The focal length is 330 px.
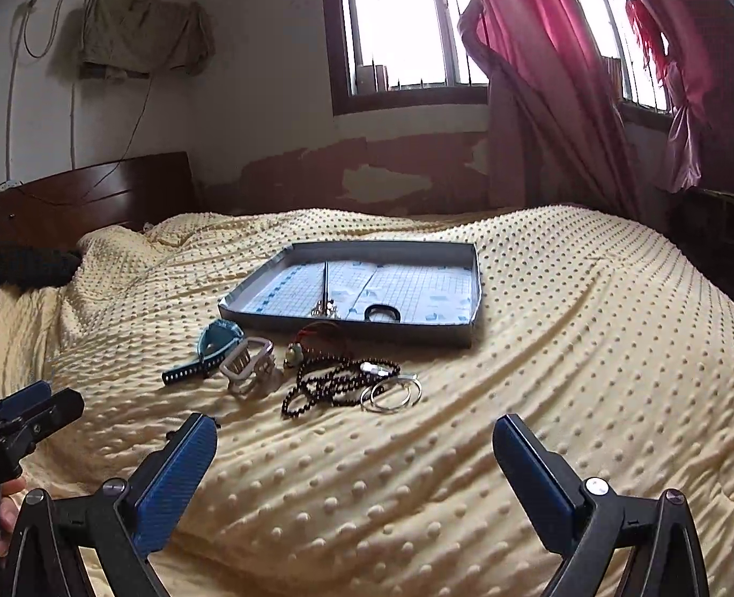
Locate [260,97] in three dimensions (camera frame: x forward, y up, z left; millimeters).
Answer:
(1299, 962, 488)

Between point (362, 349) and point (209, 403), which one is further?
point (362, 349)

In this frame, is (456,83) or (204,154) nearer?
(456,83)

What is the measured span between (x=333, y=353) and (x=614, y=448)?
0.294 m

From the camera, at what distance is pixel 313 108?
1.258 metres

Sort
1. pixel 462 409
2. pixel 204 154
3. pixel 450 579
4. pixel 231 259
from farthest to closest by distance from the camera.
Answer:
1. pixel 204 154
2. pixel 231 259
3. pixel 462 409
4. pixel 450 579

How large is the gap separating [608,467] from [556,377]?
10.7 centimetres

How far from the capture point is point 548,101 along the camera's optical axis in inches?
35.50

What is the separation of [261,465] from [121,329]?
1.184 feet

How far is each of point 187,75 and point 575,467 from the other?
2.149m

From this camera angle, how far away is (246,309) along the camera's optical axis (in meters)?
0.487

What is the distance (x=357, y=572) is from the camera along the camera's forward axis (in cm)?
15.9

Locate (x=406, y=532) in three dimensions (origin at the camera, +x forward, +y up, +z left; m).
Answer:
(0.172, -0.149, -0.027)

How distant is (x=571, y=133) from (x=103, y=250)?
1548 millimetres

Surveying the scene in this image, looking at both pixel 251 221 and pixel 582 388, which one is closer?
pixel 582 388

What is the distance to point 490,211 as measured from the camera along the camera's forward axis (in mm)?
1115

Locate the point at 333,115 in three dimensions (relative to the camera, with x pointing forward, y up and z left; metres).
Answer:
(1.245, 0.780, 0.135)

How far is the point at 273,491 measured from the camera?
201mm

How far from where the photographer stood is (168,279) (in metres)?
0.579

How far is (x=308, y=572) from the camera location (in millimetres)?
162

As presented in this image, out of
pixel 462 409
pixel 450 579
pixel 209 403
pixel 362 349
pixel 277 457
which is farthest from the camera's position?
pixel 362 349

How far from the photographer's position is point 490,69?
38.74 inches

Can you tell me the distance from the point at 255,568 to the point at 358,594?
0.080 m
